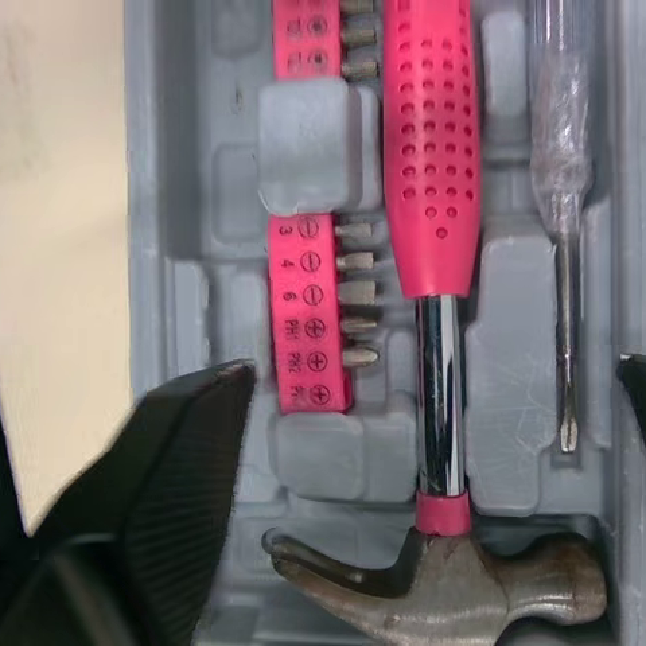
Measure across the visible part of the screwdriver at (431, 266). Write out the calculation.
Actual size ~ 1.7 cm
Edge pixels: (397, 267), (472, 266)
Size in the image = sqrt((472 - 397)**2 + (267 - 266)**2) = 75 px
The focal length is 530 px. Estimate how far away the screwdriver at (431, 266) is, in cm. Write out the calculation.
Depth = focal length * actual size / size in the image = 530 * 1.7 / 75 = 12.0 cm
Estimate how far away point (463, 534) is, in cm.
11.8
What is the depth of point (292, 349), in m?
0.12
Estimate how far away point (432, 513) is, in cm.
11.8
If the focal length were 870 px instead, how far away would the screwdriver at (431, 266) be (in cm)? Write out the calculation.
Depth = focal length * actual size / size in the image = 870 * 1.7 / 75 = 19.7 cm
